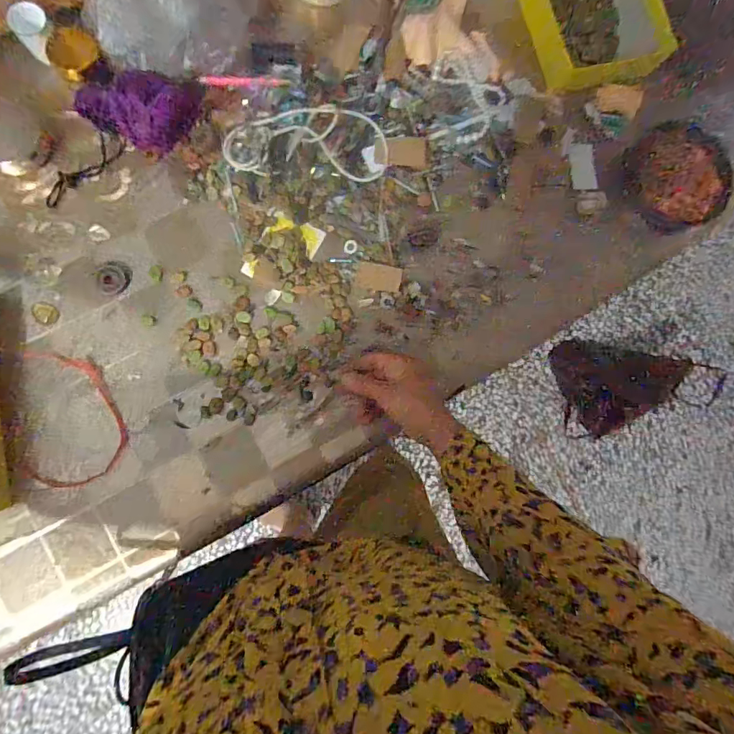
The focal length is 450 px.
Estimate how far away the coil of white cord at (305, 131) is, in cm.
51.0
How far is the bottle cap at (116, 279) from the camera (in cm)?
49.7
